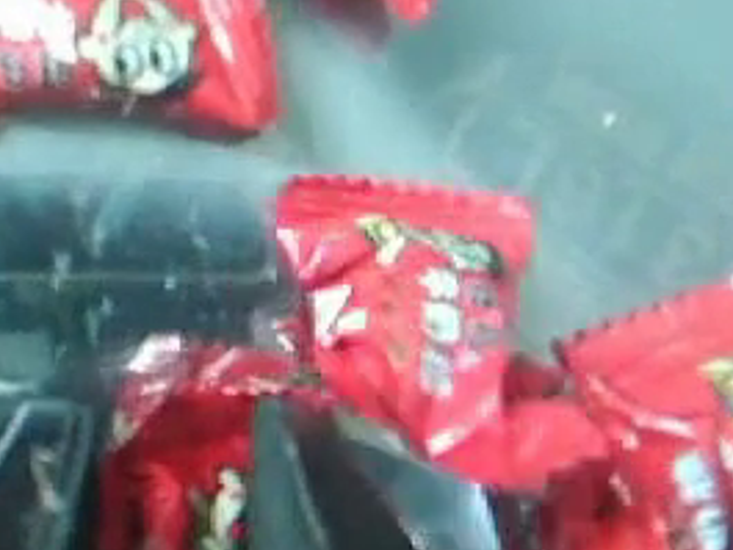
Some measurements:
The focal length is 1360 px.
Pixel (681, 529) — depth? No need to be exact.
13 cm

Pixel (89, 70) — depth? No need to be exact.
13 cm

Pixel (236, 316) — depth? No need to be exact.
15 cm

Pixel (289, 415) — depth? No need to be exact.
11 cm

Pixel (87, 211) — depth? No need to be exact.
15 cm

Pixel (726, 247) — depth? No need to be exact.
17 cm

